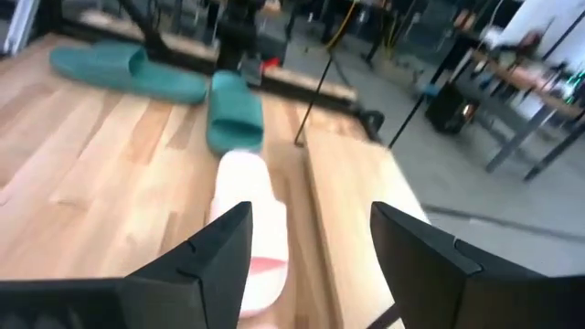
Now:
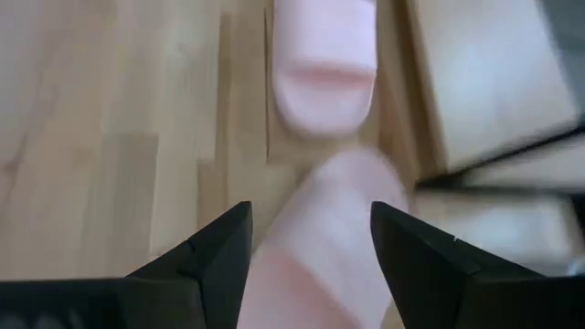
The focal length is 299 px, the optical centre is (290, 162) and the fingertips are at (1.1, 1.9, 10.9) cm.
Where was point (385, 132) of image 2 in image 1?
[300, 315]
